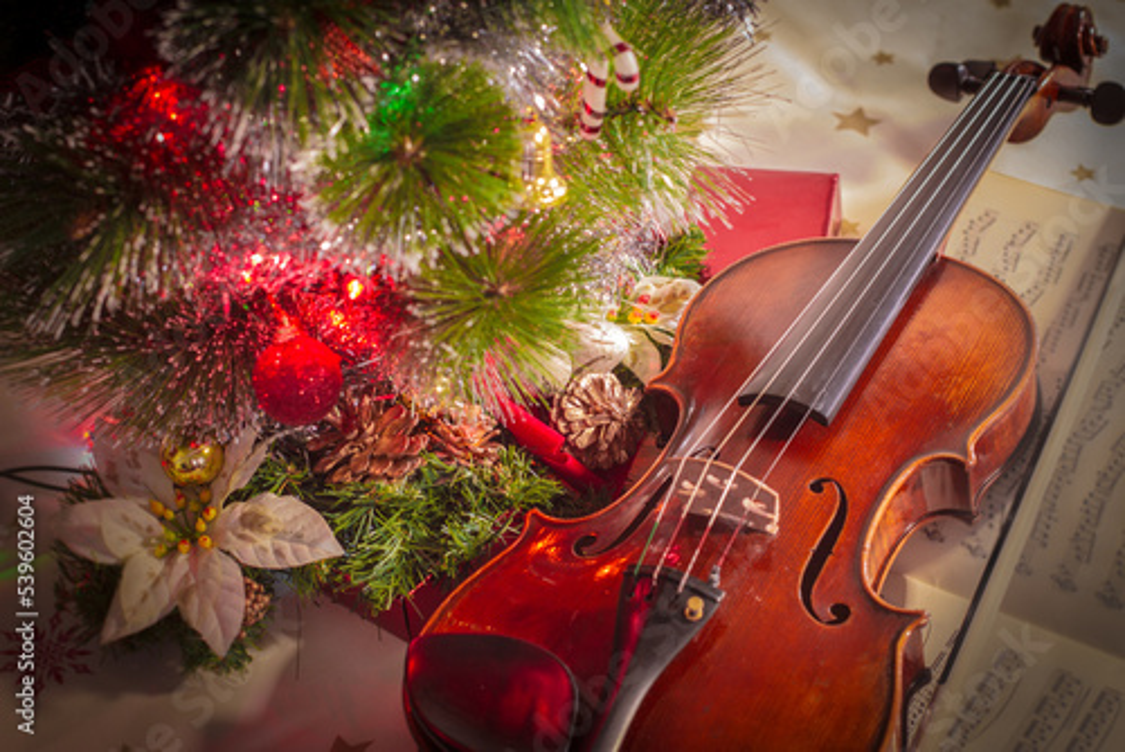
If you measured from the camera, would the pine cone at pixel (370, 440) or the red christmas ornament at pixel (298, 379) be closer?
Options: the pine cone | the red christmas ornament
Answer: the red christmas ornament
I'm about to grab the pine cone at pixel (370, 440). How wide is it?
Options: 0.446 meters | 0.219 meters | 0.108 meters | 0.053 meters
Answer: 0.053 meters
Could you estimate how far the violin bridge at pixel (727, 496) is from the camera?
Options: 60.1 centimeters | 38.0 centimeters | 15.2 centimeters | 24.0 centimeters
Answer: 38.0 centimeters
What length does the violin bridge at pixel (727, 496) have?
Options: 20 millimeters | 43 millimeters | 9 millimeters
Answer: 43 millimeters
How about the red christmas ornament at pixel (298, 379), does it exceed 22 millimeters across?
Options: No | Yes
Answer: Yes
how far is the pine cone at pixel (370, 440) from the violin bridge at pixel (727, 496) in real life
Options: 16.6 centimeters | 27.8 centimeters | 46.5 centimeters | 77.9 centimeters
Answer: 16.6 centimeters
